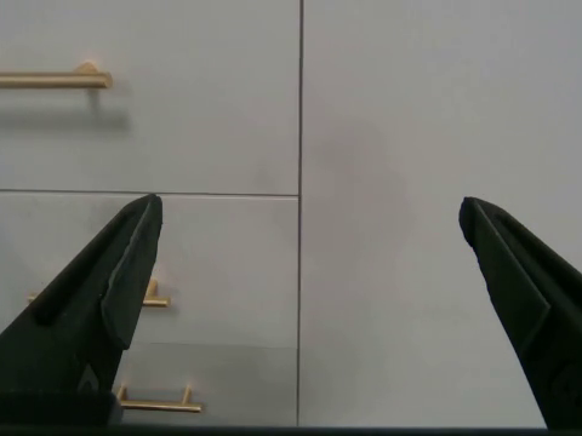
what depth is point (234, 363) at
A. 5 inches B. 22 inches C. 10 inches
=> B
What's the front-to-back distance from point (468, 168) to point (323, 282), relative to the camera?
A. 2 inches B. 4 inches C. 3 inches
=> B
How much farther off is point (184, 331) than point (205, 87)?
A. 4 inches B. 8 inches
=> B
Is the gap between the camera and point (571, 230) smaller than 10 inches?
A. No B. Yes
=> A
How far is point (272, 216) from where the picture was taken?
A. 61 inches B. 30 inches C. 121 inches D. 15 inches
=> D
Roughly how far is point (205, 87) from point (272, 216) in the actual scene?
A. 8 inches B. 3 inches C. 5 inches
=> C
